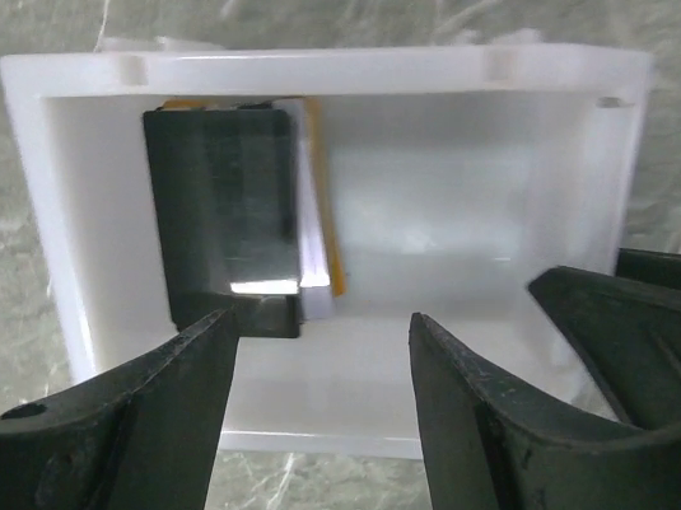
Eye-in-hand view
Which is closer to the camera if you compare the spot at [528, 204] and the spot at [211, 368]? the spot at [211, 368]
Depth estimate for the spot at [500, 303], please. 22.9 cm
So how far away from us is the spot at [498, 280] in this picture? 22.6 cm
